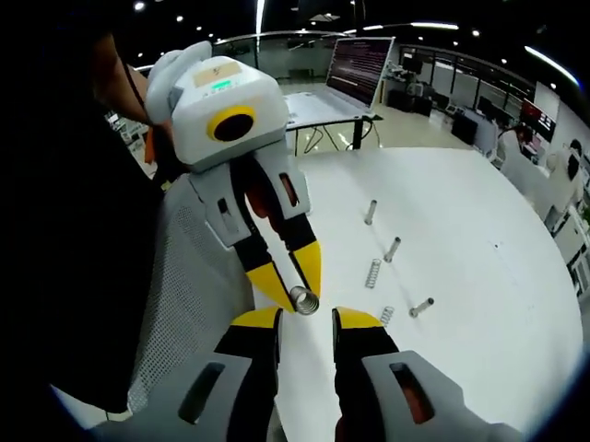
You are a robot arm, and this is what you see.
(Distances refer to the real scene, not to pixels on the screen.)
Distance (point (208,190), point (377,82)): 50.3 cm
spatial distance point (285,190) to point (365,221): 29.1 cm
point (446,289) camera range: 27.4 cm
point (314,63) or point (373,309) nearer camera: Point (373,309)
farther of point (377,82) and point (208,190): Point (377,82)
